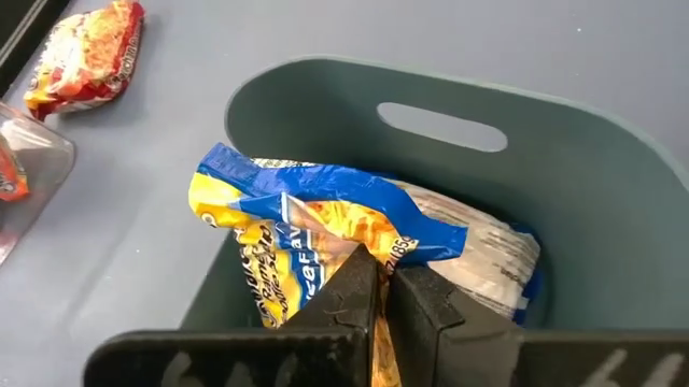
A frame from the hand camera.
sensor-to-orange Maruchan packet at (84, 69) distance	34 cm.
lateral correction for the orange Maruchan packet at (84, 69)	Left.
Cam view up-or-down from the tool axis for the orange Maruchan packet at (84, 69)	Up.
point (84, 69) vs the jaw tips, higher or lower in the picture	Higher.
